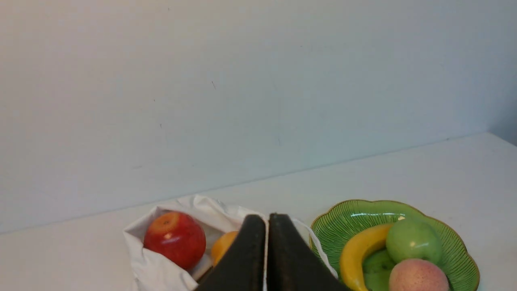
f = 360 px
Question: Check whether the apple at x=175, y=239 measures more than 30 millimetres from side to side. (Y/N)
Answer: Y.

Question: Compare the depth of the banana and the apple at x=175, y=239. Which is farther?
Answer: banana

